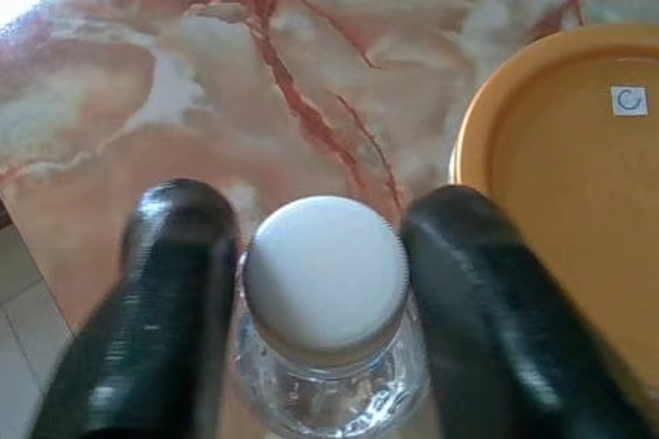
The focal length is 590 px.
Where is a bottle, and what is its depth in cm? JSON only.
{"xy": [328, 354], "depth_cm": 9.2}
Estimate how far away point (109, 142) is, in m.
0.26
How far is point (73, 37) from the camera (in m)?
0.29
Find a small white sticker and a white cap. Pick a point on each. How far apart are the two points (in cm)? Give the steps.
Small white sticker: pixel (628, 100), depth ≈ 20.1 cm
White cap: pixel (325, 267), depth ≈ 9.5 cm
Gap in the image plane ≈ 12.1 cm
Depth gap = 20.1 - 9.5 = 10.6 cm
Straight-line distance = √(gap in the image plane² + depth gap²) = √(12.1² + 10.6²) = 16.1 cm
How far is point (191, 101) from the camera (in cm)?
27.1
